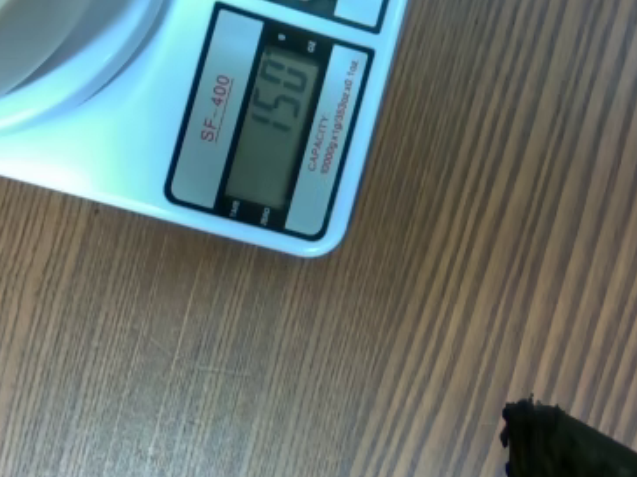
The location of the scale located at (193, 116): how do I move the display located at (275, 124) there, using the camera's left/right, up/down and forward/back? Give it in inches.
left 1.1; up 0.1; back 0.1

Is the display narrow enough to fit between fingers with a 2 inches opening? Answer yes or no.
yes

